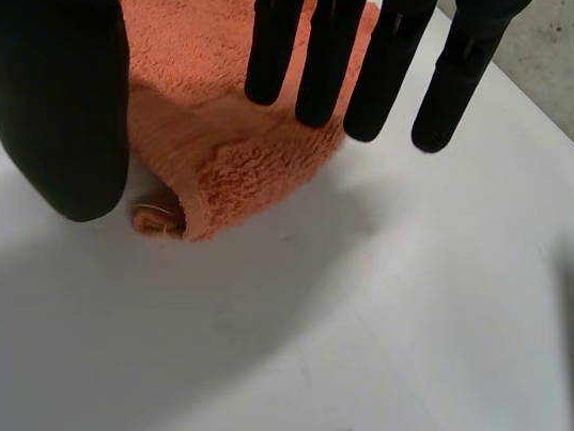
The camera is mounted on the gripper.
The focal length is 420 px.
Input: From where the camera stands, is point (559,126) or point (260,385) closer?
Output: Point (260,385).
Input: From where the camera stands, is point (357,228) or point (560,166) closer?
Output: Point (357,228).
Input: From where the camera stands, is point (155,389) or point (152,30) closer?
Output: Point (155,389).
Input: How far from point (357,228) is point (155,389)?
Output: 10.6 cm.
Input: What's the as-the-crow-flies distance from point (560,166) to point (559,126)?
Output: 16.6 cm.
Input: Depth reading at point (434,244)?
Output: 20.5 cm.
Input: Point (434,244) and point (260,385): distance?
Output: 12.2 cm.
